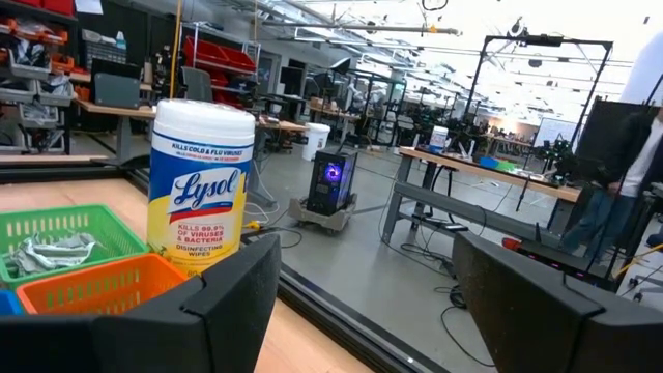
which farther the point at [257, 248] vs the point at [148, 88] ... The point at [148, 88]
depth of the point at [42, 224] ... 39.6 cm
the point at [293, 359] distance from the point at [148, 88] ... 374.6 cm
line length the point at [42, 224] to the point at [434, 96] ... 488.9 cm
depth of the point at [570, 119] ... 336.6 cm
